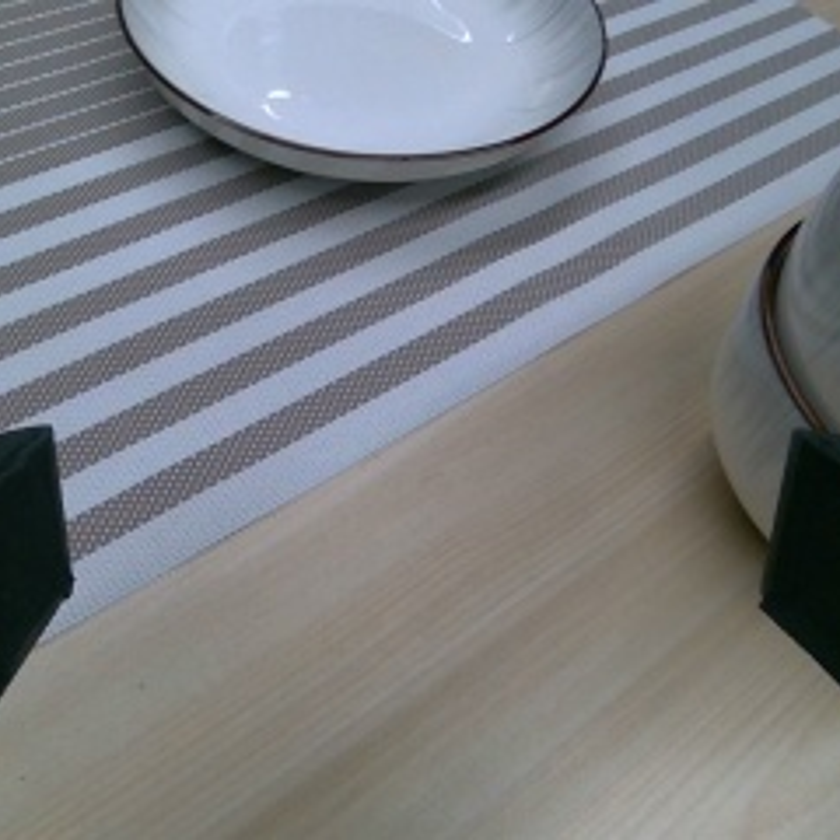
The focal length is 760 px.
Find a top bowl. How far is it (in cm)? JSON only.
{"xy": [355, 89], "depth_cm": 29.3}
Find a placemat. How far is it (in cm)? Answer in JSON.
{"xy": [82, 274], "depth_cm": 23.9}
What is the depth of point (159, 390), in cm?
21.9
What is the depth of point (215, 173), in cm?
27.0
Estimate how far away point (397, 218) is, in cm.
26.6
